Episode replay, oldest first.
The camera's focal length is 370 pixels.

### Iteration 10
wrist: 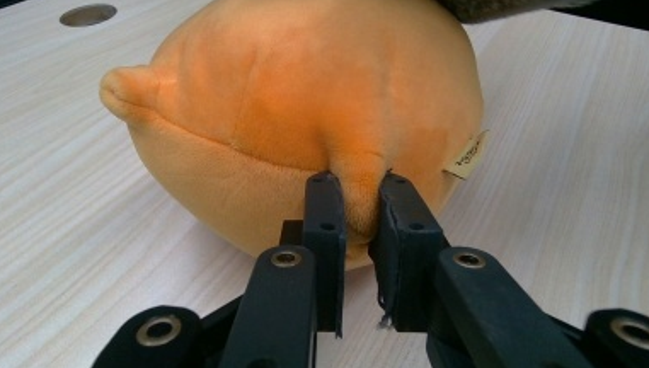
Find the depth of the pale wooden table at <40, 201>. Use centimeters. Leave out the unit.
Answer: 19.2
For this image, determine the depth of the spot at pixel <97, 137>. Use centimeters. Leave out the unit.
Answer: 22.7
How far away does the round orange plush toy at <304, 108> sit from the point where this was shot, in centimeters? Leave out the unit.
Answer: 9.7

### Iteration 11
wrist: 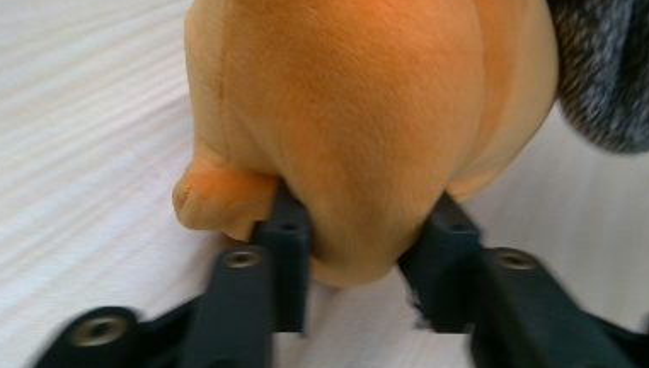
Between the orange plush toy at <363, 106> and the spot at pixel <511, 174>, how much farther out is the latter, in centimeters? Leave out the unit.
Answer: 14.2
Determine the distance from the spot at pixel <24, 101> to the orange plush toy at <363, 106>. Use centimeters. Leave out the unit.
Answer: 16.1

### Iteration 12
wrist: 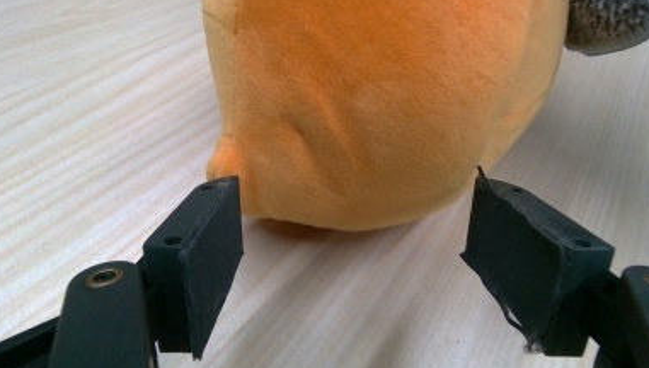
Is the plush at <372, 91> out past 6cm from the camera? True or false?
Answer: True.
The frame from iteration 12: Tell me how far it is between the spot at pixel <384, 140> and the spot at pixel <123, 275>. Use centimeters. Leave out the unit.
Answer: 6.6
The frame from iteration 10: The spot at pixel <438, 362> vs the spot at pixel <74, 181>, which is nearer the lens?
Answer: spot at pixel <438, 362>
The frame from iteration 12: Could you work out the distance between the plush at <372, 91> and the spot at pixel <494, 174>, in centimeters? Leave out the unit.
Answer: 11.0
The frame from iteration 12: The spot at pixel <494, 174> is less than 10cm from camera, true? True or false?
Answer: False.
